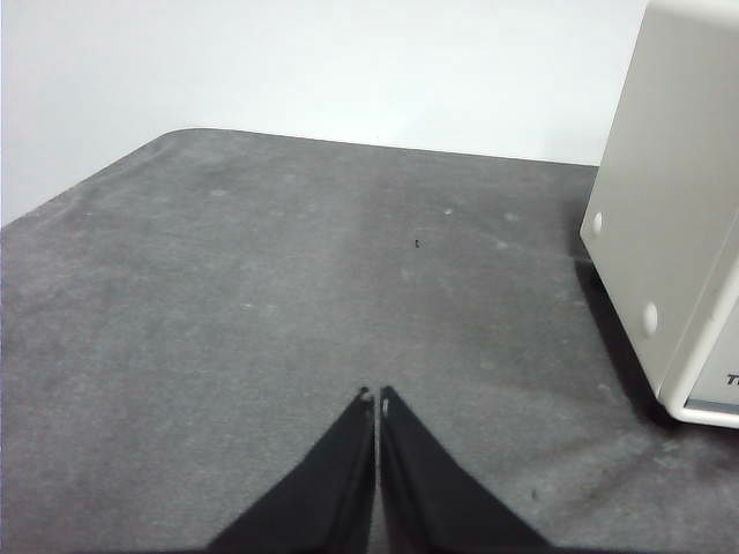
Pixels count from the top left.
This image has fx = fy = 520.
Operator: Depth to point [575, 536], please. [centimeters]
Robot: 23.1
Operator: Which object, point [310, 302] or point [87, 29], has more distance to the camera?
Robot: point [87, 29]
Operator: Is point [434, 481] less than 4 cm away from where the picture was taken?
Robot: nope
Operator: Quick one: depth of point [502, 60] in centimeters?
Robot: 61.8
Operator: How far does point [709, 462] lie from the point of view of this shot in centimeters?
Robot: 27.0
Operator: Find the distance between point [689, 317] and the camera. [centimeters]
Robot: 24.7
